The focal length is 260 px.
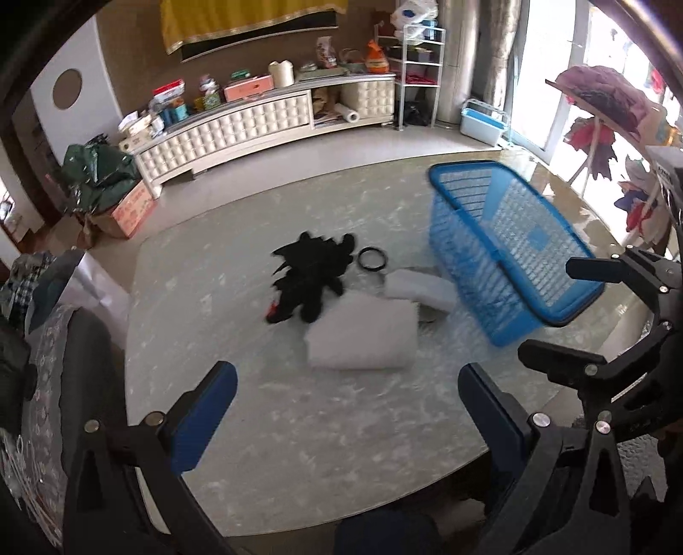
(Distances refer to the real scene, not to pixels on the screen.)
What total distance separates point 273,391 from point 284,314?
0.329 ft

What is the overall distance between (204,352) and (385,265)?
30.0cm

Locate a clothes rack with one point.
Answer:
[605,111]

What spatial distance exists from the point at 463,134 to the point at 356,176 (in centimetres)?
164.4

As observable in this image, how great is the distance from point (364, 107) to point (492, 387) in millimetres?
1827

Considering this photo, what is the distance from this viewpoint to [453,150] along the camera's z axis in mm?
1439

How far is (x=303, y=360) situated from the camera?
321mm

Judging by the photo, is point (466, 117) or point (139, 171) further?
point (466, 117)

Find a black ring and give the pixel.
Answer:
(372, 258)

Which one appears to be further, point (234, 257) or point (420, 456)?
point (234, 257)

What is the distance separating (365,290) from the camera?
0.376 meters

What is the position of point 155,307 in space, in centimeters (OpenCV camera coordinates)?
(-33.2, 3.9, 36.9)

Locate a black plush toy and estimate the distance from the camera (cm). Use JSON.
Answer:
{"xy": [314, 275], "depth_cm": 32.4}

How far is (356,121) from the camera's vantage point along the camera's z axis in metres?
1.501

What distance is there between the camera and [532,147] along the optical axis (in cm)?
143.3

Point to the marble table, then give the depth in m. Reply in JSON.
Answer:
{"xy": [325, 422], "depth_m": 0.277}

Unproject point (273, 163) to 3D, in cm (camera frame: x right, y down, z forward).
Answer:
(-41.3, -70.9, 136.8)

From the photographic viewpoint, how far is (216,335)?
0.342 m

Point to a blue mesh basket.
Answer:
(511, 252)

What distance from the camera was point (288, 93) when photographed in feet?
3.889

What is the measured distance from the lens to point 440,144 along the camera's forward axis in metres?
1.471

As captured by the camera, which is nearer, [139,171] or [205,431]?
[205,431]

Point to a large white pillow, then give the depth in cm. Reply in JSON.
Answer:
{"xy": [363, 332], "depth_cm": 30.6}
